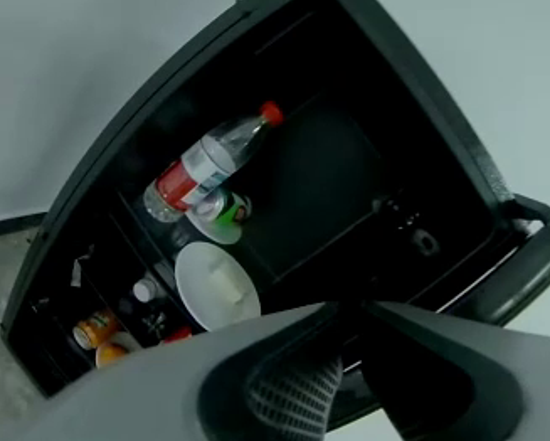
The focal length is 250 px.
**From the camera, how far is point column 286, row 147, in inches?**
21.1

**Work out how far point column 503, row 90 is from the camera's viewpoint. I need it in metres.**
0.463

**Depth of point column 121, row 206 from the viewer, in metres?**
0.391

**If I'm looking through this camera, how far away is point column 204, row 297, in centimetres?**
36.2

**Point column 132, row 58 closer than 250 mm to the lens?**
No

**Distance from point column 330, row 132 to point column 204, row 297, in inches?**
15.5

